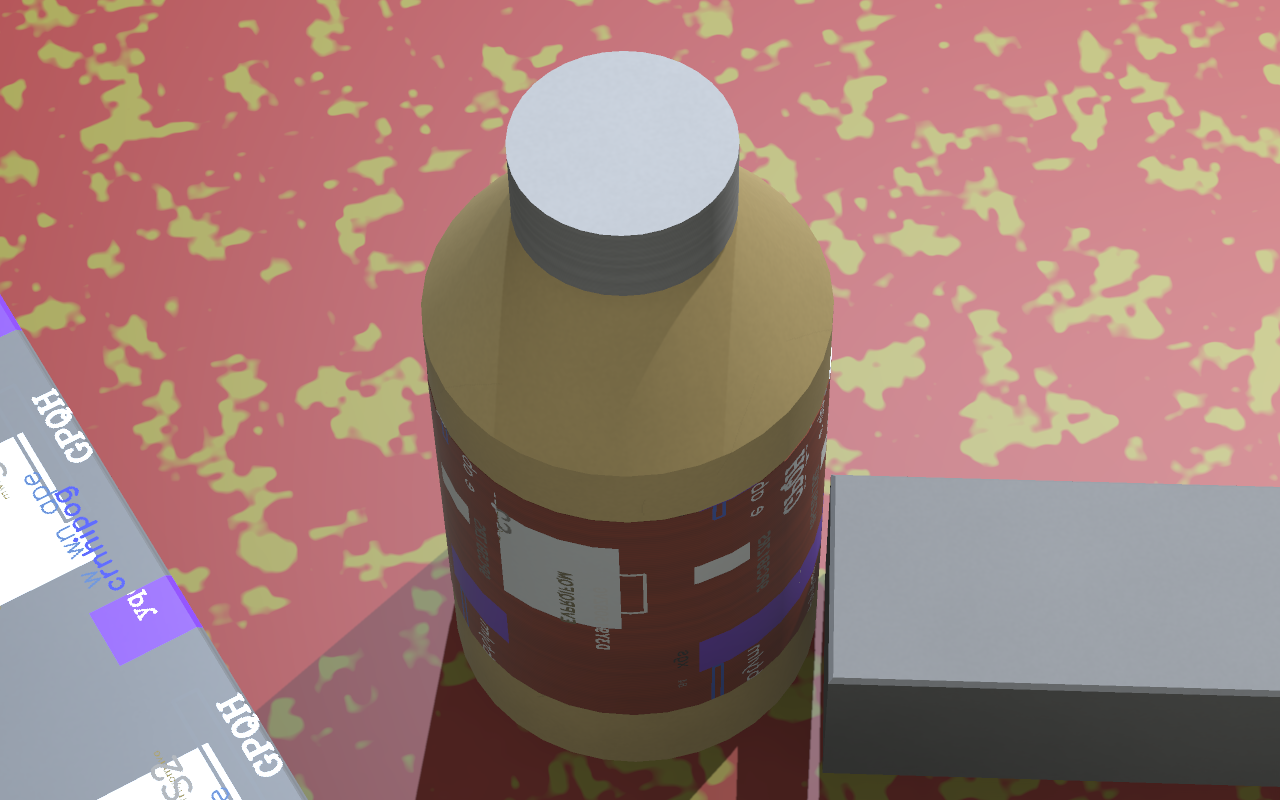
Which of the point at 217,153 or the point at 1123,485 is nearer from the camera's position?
the point at 1123,485

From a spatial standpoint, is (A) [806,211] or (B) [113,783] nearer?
(B) [113,783]

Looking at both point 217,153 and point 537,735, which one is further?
point 217,153

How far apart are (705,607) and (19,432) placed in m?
0.099

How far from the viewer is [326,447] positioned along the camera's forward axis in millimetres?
551

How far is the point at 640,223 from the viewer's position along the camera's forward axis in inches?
16.94

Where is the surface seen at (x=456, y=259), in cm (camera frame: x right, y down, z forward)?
(-2.5, -1.9, 46.2)

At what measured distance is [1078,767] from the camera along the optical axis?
0.511 meters

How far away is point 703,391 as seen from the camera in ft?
1.472

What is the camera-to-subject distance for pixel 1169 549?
0.504 m

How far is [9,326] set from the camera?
47.4cm

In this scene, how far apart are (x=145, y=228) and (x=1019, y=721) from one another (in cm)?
17.6

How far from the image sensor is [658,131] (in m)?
0.438

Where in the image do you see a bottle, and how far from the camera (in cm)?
(630, 416), 44.8 cm

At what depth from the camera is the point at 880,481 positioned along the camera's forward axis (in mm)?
511

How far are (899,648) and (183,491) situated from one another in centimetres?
12.4

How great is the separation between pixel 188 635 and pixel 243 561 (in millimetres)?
94

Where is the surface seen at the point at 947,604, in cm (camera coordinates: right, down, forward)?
(4.5, 3.0, 49.9)
